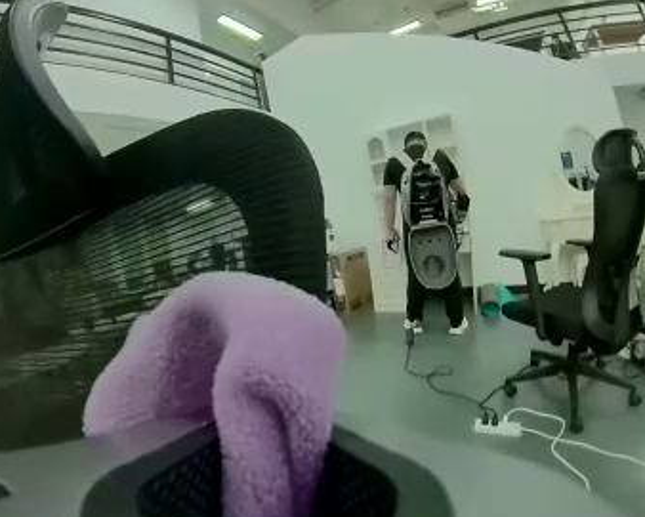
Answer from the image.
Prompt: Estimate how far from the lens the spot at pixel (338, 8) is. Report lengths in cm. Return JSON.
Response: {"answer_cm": 446.0}

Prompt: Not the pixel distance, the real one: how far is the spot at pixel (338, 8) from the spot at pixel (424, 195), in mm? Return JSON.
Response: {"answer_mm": 5007}

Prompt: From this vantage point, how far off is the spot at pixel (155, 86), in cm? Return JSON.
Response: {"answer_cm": 211.8}

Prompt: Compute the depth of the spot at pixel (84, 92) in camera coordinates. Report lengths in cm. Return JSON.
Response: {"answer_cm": 158.9}

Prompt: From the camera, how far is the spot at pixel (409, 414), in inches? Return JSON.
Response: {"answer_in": 46.9}

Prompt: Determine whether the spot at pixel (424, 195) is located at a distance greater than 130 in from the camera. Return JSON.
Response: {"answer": false}

